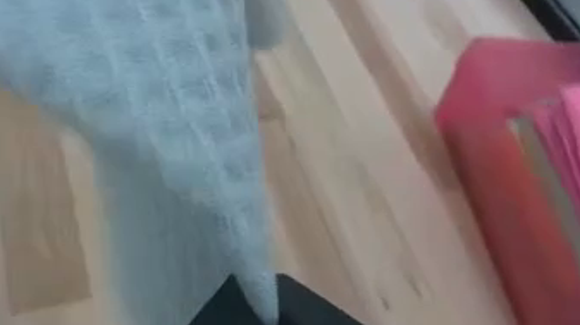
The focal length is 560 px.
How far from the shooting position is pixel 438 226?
0.425 m

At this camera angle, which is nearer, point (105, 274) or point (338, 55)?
point (105, 274)

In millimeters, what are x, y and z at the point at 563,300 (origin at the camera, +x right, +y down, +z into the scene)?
(165, 85, 366)

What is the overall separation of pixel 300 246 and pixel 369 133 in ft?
0.416

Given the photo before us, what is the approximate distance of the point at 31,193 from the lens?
33.7 centimetres

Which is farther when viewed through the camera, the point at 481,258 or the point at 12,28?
the point at 481,258

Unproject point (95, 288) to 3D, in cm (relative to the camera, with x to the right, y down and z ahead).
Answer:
(-11.5, 7.4, 31.5)

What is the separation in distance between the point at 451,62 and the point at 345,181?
0.633ft

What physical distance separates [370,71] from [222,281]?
42.4 centimetres

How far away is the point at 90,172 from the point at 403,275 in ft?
0.727

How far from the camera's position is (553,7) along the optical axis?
61.6 cm

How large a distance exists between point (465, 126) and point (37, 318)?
1.118ft

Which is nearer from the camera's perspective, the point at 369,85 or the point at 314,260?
the point at 314,260

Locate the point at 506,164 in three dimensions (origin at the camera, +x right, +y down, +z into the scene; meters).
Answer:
(0.148, 0.002, 0.417)

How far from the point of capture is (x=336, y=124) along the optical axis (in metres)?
0.455

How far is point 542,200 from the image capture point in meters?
0.387

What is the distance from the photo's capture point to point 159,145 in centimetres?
9.8

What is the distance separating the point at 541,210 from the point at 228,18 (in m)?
0.333

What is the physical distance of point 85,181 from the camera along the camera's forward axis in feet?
1.165

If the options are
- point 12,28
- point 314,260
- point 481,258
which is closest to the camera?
point 12,28

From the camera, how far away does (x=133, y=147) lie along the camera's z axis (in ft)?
0.323

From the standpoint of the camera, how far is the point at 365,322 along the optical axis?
360 mm

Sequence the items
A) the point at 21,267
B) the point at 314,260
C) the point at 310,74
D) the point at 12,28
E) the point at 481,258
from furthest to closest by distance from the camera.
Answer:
the point at 310,74, the point at 481,258, the point at 314,260, the point at 21,267, the point at 12,28
